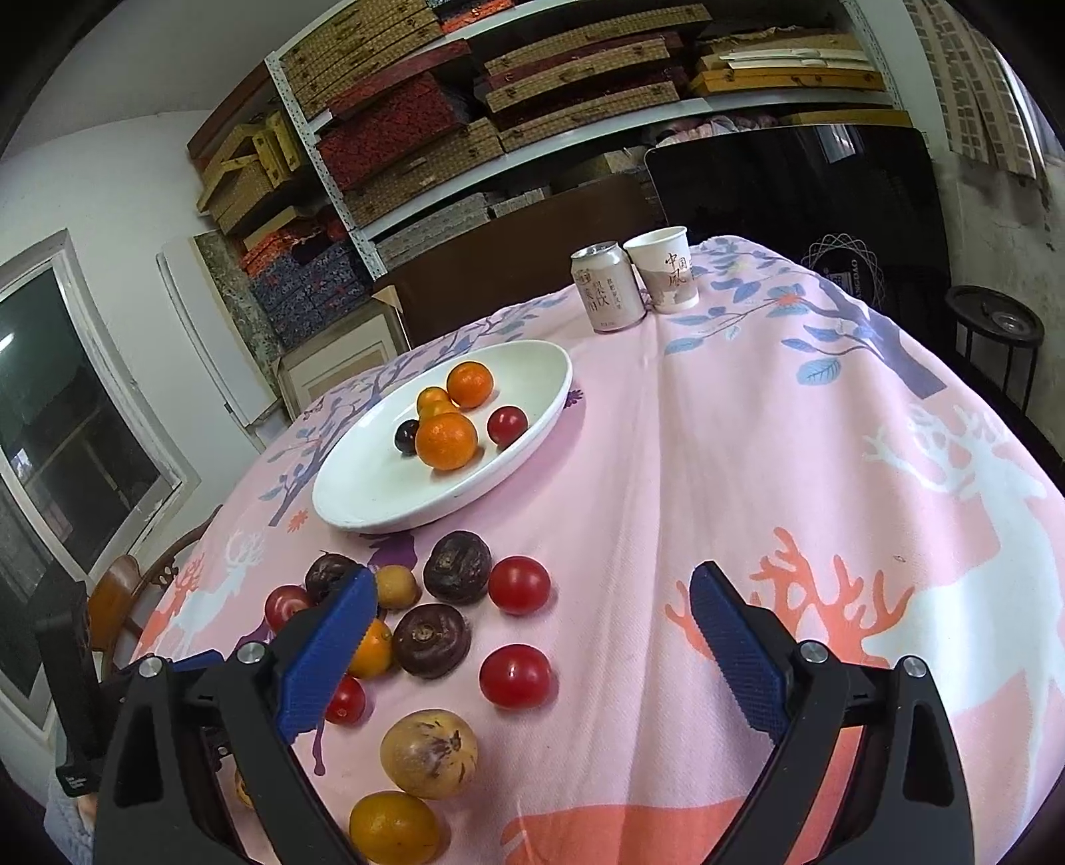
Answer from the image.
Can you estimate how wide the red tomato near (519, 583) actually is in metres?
0.030
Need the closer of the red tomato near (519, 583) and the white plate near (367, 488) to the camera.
red tomato
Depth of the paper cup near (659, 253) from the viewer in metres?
0.364
